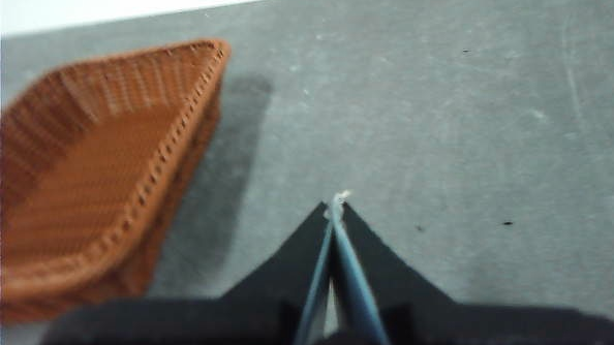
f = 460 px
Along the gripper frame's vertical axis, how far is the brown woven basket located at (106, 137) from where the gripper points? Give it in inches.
down 4.0
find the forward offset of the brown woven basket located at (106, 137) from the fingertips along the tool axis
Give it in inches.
11.5
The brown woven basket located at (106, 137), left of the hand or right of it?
left
